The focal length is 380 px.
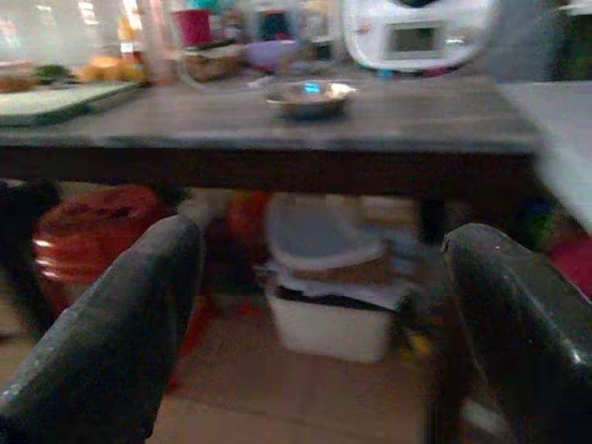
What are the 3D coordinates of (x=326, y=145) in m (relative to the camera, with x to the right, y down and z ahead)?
(0.036, -0.081, 0.425)

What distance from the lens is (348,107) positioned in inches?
21.57

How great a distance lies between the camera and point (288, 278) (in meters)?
0.930

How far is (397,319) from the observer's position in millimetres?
895

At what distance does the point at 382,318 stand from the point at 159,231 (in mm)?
844

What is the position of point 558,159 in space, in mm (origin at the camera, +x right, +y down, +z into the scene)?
(260, -57, 368)

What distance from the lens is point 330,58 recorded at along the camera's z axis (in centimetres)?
90.1

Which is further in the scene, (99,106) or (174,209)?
(174,209)

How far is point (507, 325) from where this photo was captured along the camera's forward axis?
0.235 feet

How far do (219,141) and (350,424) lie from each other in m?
0.783

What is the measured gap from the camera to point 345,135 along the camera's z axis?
1.413 feet

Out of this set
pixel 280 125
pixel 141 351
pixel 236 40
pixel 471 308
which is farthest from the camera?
pixel 236 40

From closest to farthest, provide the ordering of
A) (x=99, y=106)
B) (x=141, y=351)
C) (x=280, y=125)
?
(x=141, y=351) → (x=280, y=125) → (x=99, y=106)

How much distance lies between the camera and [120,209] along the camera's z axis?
2.989 feet

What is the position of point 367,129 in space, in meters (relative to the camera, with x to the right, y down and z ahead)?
(0.086, -0.104, 0.446)

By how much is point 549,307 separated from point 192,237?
2.93 inches

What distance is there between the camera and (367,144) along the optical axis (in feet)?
1.364

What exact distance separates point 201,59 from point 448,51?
1.698 ft

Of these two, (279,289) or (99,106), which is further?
(279,289)

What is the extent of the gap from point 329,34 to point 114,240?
694 mm

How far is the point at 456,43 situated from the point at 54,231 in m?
0.959

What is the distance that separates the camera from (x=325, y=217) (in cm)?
107.1

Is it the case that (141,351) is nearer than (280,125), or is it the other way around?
(141,351)
